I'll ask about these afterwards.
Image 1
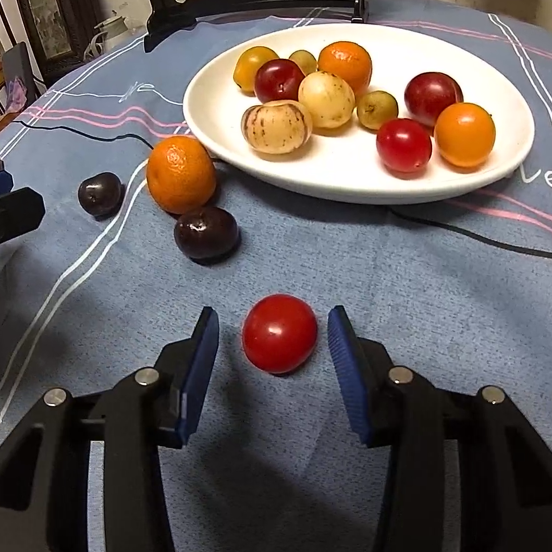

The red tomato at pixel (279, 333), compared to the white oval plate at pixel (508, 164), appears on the left side in the image.
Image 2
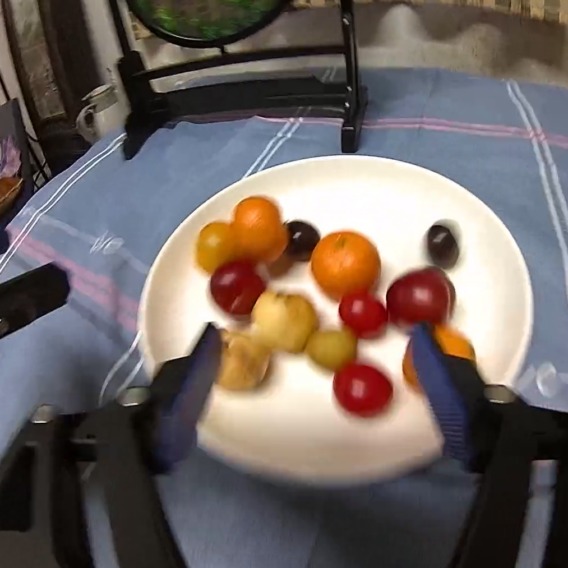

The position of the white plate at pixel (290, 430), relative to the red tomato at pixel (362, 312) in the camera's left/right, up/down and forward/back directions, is 39 mm to the left, 63 mm down and 23 mm back.
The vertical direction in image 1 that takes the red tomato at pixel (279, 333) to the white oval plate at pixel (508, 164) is up.
